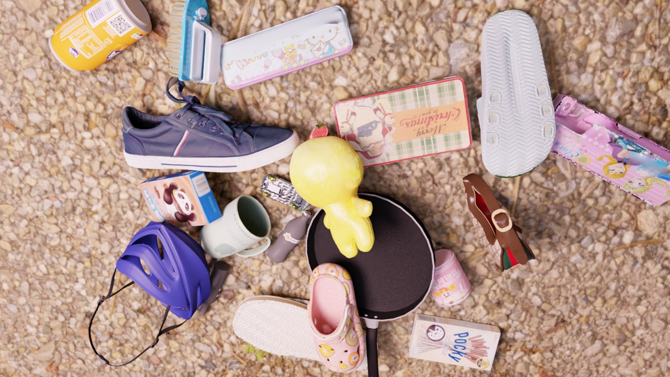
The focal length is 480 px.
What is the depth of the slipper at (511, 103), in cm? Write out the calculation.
Edges: (506, 10), (521, 174)
True span parallel to the image plane ≈ 24.7 cm
Span in the image = √((521 − 506)² + (174 − 10)²) = 165 px
Depth = focal length × true span ÷ span in the image = 480 × 24.7 ÷ 165 = 71.9 cm
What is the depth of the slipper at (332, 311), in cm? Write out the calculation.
Edges: (321, 264), (347, 372)
True span parallel to the image plane ≈ 18.7 cm
Span in the image = √((347 − 321)² + (372 − 264)²) = 111 px
Depth = focal length × true span ÷ span in the image = 480 × 18.7 ÷ 111 = 80.9 cm
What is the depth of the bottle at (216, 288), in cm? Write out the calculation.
Edges: (223, 261), (203, 315)
True span parallel to the image plane ≈ 10.8 cm
Span in the image = √((223 − 203)² + (315 − 261)²) = 58 px
Depth = focal length × true span ÷ span in the image = 480 × 10.8 ÷ 58 = 89.4 cm
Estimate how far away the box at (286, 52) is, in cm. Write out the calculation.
Edges: (221, 70), (348, 27)
True span parallel to the image plane ≈ 20.9 cm
Span in the image = √((348 − 221)² + (70 − 27)²) = 134 px
Depth = focal length × true span ÷ span in the image = 480 × 20.9 ÷ 134 = 74.9 cm
